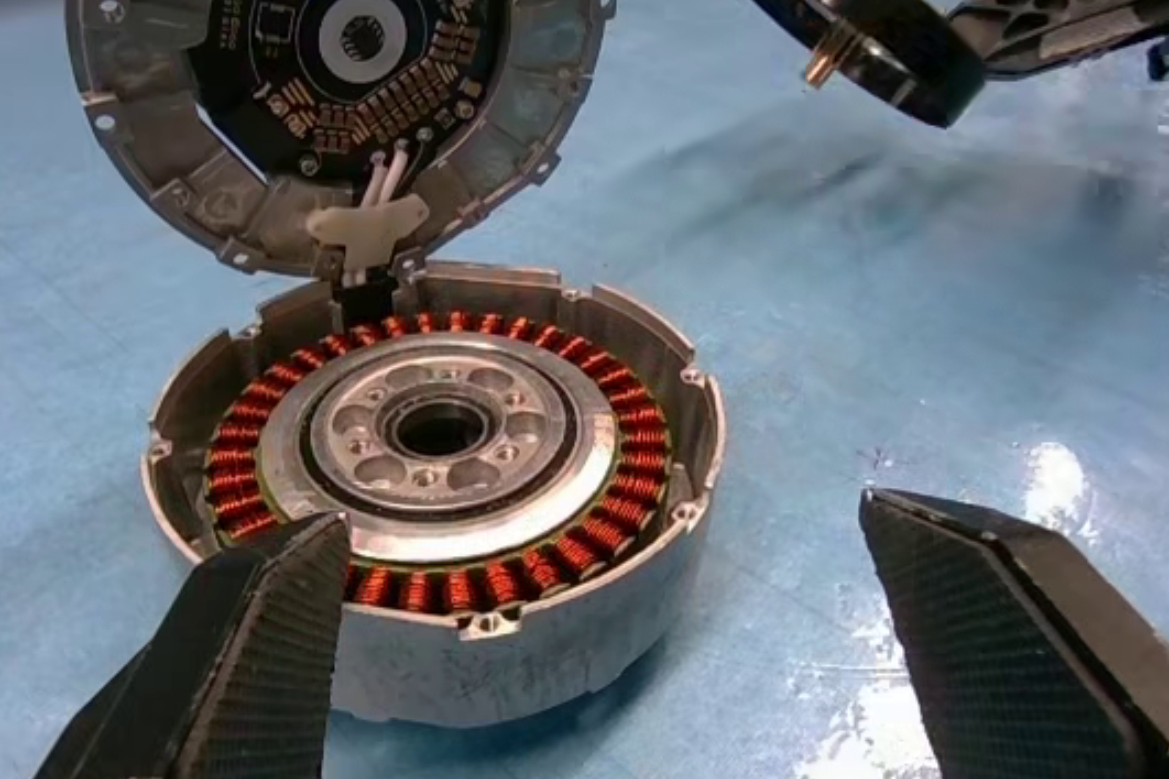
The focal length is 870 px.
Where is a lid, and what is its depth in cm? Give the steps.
Pixel: (331, 67)
Edge pixels: (78, 80), (588, 80)
Size in the image = 588 - 78 = 510 px
Physical size ~ 8.6 cm
Depth = focal length * physical size / size in the image = 870 * 8.6 / 510 = 14.7 cm
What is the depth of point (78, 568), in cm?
15.6
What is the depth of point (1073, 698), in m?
0.07
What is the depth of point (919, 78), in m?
0.23
